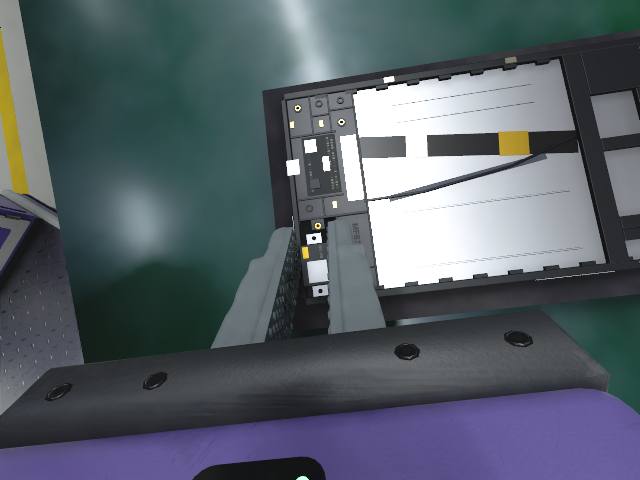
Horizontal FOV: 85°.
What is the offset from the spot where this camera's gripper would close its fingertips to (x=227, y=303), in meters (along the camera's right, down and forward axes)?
(-0.056, 0.038, 0.036)

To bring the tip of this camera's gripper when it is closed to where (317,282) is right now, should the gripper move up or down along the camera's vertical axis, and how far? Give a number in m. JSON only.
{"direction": "down", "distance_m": 0.020}

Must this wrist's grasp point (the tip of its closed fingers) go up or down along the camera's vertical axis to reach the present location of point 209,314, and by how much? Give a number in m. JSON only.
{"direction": "down", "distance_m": 0.045}

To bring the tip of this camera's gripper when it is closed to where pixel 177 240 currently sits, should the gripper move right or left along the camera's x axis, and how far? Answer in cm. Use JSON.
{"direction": "left", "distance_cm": 9.1}

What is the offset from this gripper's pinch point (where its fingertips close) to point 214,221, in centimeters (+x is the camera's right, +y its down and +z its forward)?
(-6.7, -1.5, 4.4)

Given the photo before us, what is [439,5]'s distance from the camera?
23.5 centimetres

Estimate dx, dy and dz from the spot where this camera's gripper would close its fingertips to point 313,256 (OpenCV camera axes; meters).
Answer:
(0.000, 0.007, 0.003)

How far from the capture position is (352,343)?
71 millimetres

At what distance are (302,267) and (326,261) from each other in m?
0.013

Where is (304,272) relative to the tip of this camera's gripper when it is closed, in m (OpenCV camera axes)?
(-0.005, 0.015, 0.002)

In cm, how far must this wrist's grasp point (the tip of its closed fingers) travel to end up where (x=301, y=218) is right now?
2.2

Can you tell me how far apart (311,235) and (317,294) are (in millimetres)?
32

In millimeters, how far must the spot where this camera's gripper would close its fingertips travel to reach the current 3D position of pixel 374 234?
37

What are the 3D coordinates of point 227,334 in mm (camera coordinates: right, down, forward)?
(-26, 27, 99)

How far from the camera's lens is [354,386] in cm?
6.0

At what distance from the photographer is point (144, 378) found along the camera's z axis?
0.071 m

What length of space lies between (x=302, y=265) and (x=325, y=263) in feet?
0.041

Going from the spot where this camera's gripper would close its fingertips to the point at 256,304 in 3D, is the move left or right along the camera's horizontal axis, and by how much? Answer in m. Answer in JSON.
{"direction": "left", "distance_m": 0.017}

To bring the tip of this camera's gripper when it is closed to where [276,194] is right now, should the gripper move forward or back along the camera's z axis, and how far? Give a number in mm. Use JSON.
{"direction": "forward", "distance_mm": 25}

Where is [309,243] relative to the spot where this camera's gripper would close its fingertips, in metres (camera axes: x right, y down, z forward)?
(-0.003, -0.001, 0.005)
